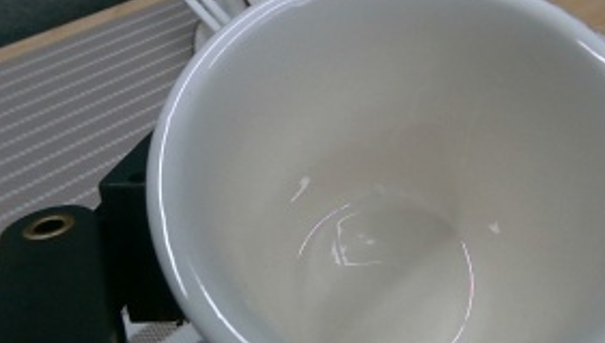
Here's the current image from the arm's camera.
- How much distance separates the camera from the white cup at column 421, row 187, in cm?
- The camera is 11.1 cm from the white cup at column 421, row 187.
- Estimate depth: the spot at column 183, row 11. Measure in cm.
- The spot at column 183, row 11 sits about 38.4 cm away.
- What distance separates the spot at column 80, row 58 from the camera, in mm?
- It's 355 mm away.
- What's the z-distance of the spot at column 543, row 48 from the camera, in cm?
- I'd say 7.9 cm.
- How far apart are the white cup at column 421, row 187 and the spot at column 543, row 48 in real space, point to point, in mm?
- approx 44 mm
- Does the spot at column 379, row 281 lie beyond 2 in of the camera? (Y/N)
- Y
